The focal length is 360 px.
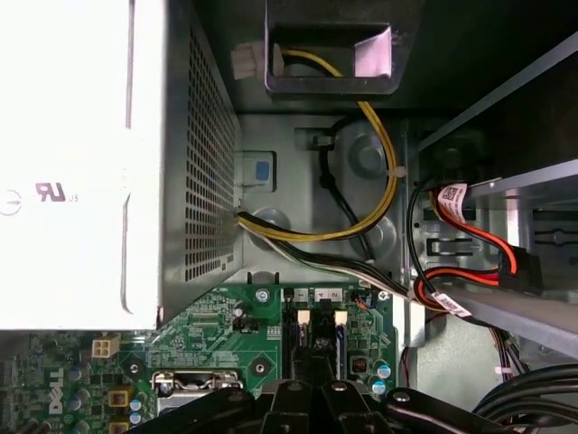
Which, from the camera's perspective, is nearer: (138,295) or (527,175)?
(138,295)

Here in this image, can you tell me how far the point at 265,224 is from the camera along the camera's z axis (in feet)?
0.66

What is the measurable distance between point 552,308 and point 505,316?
0.049ft

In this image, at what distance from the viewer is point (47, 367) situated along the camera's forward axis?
0.21m

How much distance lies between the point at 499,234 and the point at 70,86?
0.777ft

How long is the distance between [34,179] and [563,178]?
0.14 m

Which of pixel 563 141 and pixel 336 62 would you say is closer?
pixel 563 141

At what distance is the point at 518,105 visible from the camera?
129mm

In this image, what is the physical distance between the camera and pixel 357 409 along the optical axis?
9.3cm

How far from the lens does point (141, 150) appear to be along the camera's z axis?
0.249 feet

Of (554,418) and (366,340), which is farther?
(366,340)

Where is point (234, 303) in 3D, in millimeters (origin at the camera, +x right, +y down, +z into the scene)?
(-33, 49, 215)

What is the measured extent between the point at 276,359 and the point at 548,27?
20.0cm

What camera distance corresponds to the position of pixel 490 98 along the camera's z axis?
0.14 meters

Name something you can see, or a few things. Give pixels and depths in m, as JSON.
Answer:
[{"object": "power supply", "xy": [72, 163], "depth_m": 0.075}]

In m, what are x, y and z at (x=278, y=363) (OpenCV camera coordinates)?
(-0.006, 0.085, 0.214)

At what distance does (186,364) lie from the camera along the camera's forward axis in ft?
0.70

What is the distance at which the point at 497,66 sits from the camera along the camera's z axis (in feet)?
0.49
